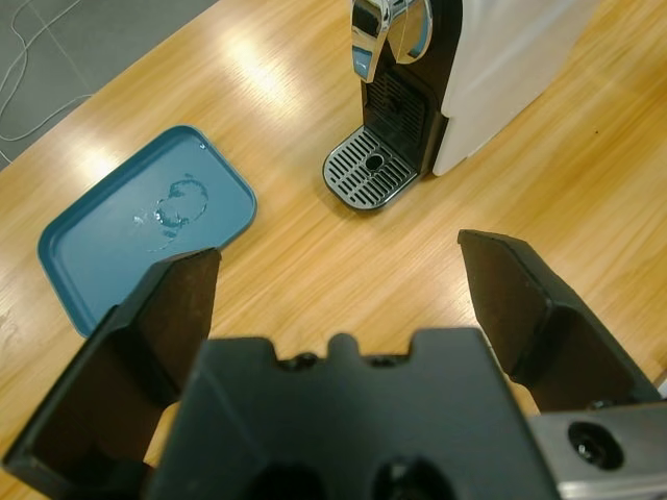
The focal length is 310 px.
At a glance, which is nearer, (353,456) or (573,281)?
(353,456)

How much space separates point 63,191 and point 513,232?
534 mm

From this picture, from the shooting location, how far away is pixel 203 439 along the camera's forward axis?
0.044 metres

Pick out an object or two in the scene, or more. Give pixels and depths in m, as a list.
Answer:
- round metal drip grid (370, 167): 0.320 m
- white coffee machine (500, 52): 0.203 m
- teal tray (95, 261): 0.353 m

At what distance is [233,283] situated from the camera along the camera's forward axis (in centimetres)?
33.2

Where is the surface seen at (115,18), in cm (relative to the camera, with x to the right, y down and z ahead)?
(-114.5, -128.1, 151.9)

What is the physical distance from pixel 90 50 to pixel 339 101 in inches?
74.32

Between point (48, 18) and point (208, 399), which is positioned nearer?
point (208, 399)

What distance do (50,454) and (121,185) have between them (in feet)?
1.339

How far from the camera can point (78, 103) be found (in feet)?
4.628

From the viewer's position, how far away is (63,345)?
0.335 m

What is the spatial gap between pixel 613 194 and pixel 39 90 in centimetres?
226.6

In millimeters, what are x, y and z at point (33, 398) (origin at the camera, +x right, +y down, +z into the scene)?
(-331, 138, 323)

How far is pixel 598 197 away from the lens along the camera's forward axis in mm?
313

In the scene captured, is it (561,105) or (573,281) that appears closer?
(573,281)

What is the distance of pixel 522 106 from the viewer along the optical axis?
332 millimetres

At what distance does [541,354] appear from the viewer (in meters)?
0.079

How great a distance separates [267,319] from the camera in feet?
1.047
